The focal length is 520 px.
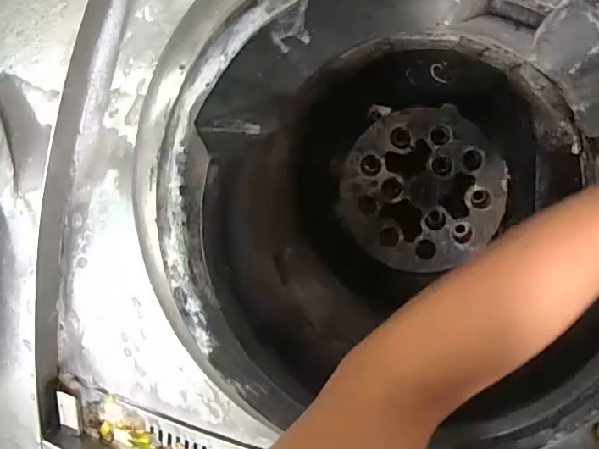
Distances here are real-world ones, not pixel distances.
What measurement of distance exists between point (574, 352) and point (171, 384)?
17.57 inches

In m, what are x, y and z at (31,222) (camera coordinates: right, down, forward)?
(-0.305, -0.002, 0.524)

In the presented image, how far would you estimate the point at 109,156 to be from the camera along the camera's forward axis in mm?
555

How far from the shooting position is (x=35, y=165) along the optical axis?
0.513 metres

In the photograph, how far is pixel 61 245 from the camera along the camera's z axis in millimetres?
582

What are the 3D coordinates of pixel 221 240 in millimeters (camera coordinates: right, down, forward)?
(-60, 12, 397)

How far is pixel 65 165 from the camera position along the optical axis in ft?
1.813

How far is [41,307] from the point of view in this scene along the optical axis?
1.849 feet

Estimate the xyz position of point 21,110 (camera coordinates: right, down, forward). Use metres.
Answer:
(-0.319, -0.117, 0.509)

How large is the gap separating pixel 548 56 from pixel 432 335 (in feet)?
0.913

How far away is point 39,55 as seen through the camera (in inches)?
19.29

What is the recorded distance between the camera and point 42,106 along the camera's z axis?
50.7cm

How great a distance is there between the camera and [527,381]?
384mm

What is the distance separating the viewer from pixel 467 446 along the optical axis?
0.409m
